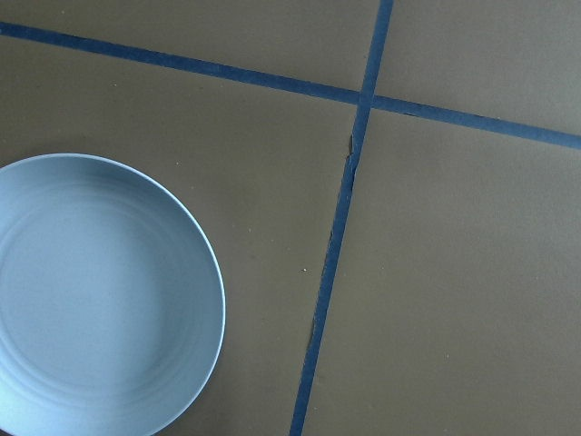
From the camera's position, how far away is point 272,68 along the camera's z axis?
0.324 m

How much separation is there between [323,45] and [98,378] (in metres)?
0.319

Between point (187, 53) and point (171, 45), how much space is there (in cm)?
1.4

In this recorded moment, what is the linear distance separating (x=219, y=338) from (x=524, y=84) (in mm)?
305

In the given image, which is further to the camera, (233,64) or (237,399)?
(237,399)

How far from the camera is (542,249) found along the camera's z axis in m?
0.336

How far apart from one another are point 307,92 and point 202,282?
168mm

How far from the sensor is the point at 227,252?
337mm

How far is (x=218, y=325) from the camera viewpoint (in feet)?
1.041

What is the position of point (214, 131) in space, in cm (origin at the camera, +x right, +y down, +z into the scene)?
(-6.0, -6.7, 32.8)

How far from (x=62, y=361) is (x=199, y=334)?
11.6cm

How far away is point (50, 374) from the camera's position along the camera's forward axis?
0.338 meters

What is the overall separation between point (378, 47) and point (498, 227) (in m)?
0.170

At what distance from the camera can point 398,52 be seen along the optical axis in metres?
0.323

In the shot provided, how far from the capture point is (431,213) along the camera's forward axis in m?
0.333

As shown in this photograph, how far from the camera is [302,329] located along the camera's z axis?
0.342 meters

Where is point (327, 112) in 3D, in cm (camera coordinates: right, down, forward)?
(2.8, -8.1, 32.7)

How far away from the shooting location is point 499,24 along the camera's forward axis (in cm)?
32.1

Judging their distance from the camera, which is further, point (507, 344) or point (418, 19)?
point (507, 344)

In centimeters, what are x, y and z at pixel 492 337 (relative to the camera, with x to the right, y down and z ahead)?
(16.4, 9.9, 34.2)
